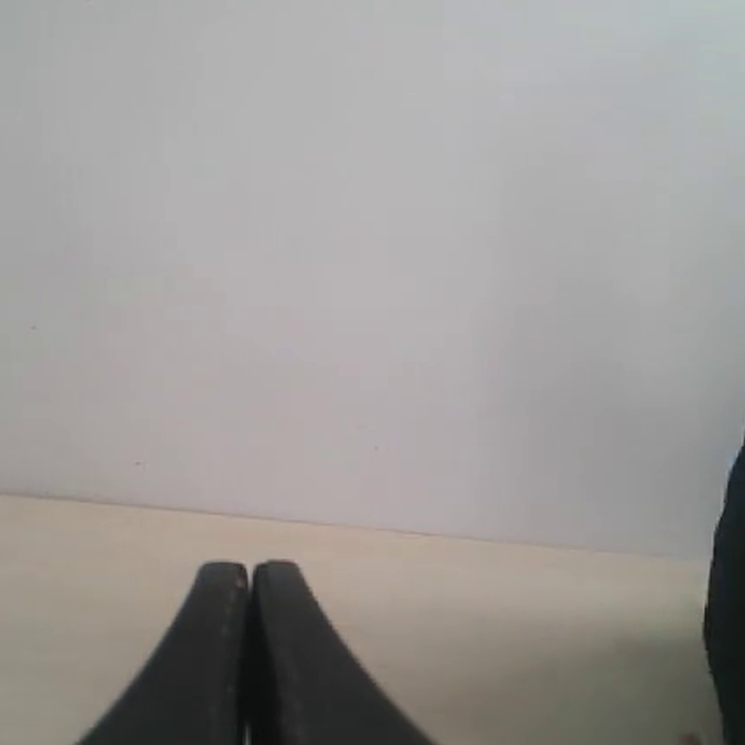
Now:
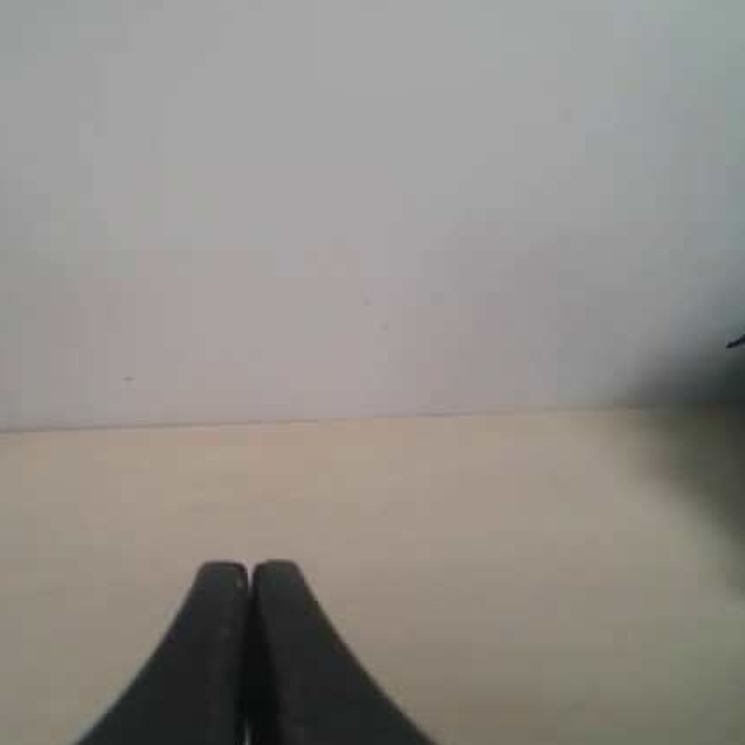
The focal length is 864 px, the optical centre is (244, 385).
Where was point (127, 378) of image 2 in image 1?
[140, 466]
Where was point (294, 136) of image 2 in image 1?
[313, 279]
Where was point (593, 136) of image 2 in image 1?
[580, 312]
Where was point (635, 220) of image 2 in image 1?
[613, 388]
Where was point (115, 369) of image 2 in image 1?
[130, 457]
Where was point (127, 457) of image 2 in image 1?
[130, 541]
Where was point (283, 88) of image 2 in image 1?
[308, 239]
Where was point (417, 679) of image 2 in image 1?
out of view
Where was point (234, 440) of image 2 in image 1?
[229, 535]
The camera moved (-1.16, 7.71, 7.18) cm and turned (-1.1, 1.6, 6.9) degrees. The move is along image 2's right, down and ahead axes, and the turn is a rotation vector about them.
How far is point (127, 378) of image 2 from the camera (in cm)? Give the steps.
Same point in image 1: (140, 466)
Lens distortion: small
Without the rotation = (140, 466) rotated by (1.1, -1.6, -6.9) degrees = (125, 463)
Parallax in y = 463 - 378 = 85 px
Pixels from centre = 463 - 385 = 78 px
Depth = (focal length · move down - pixels from centre · move ahead) / parallax = (864 · 7.71 - 78 · 7.18) / 85 = (6661.44 - 560.04) / 85 = 6101.4 / 85 = 71.8 cm
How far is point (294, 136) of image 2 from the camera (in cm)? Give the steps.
Same point in image 1: (313, 279)
Lens distortion: small
Without the rotation = (313, 279) rotated by (1.1, -1.6, -6.9) degrees = (275, 256)
Parallax in y = 256 - 136 = 120 px
Pixels from centre = 256 - 385 = -129 px
Depth = (focal length · move down - pixels from centre · move ahead) / parallax = (864 · 7.71 - (-129) · 7.18) / 120 = (6661.44 - (-926.22)) / 120 = 7587.66 / 120 = 63.2 cm
